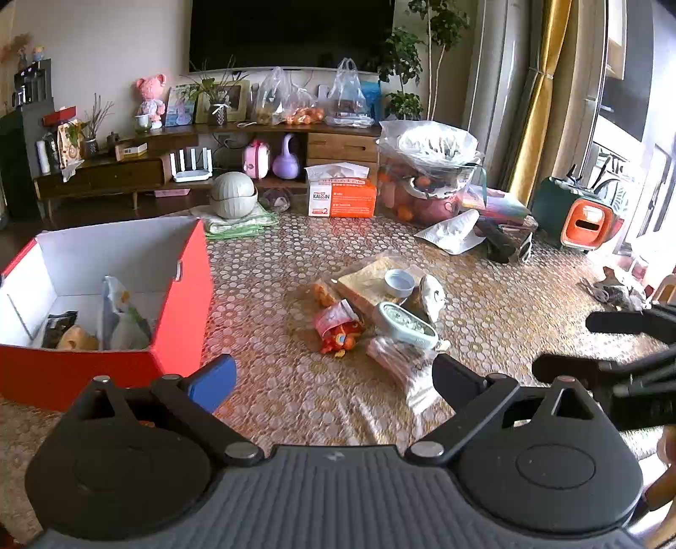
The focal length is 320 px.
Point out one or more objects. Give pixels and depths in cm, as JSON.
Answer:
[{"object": "red snack packet", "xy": [338, 331], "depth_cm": 33.8}, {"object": "green-orange container", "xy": [579, 218], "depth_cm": 56.4}, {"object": "small white cup", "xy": [399, 283], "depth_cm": 39.6}, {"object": "pale green oval case", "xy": [405, 325], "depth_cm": 33.4}, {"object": "red box", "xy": [181, 303], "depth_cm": 26.3}, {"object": "orange tissue box", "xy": [342, 199], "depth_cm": 58.9}]

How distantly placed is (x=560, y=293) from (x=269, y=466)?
594mm

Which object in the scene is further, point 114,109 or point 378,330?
point 114,109

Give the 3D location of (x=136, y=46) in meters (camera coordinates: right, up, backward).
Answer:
(-1.286, 1.518, -1.307)

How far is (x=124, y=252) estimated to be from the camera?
34.5 centimetres

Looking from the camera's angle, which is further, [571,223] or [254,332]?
[571,223]

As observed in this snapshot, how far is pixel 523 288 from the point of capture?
472mm

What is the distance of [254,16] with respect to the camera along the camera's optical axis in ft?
4.24

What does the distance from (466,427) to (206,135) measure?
2.04 meters

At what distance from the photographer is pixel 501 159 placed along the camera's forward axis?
154.0cm

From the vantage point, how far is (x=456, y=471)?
5.1 centimetres

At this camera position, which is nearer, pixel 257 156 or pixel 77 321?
pixel 77 321

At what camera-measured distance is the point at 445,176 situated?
57.2 cm

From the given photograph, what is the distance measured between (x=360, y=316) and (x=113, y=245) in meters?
0.33

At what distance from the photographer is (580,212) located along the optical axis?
557mm

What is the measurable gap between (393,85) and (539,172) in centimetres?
98.5

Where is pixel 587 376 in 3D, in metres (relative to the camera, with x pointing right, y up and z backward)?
(0.124, -0.047, -0.114)

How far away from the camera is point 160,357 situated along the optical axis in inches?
7.66
